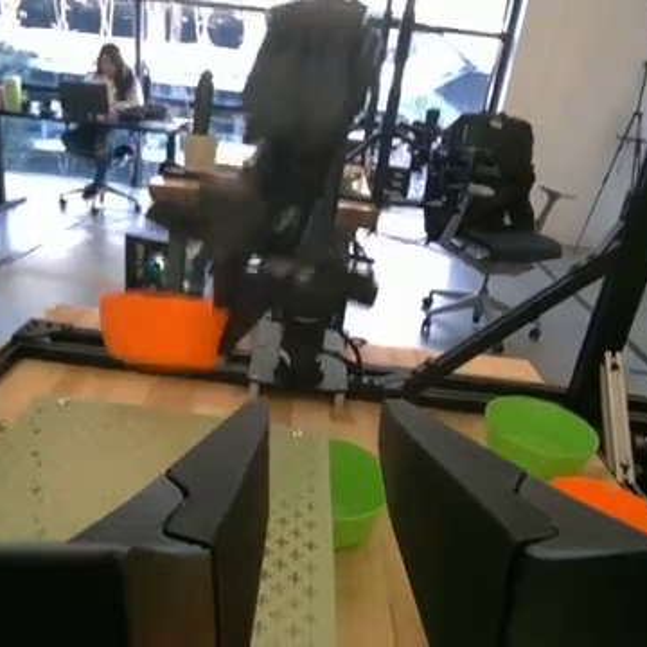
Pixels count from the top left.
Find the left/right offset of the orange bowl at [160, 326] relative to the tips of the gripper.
left 9.7 centimeters
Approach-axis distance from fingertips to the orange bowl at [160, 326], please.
about 31.3 centimeters
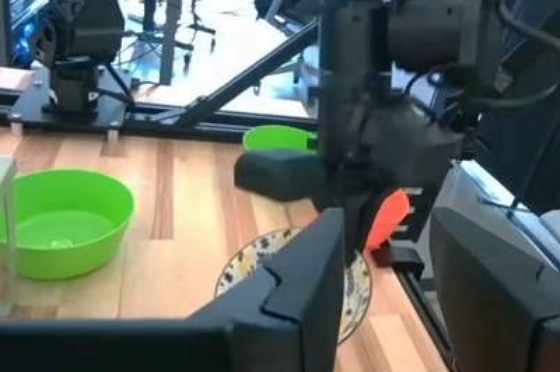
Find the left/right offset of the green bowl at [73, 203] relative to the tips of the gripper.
left 28.6 centimeters
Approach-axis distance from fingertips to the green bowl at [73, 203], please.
about 30.7 centimeters
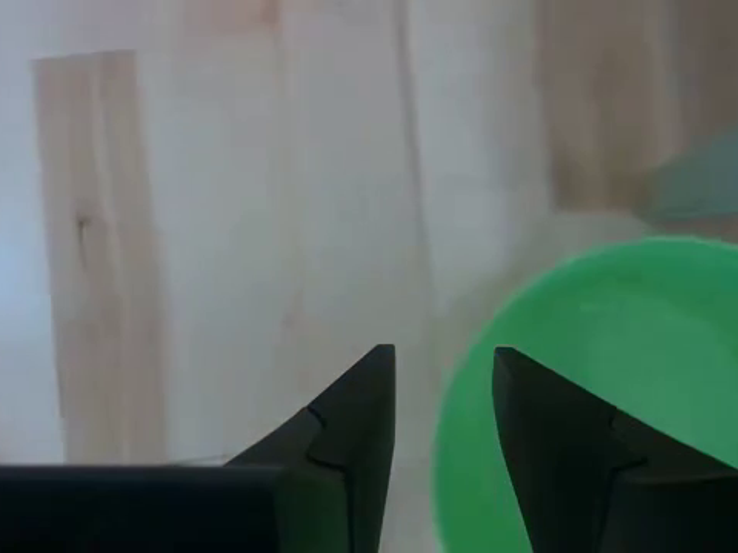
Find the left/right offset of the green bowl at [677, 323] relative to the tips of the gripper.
right 7.4 centimeters
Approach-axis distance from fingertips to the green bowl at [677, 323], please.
about 3.9 centimeters
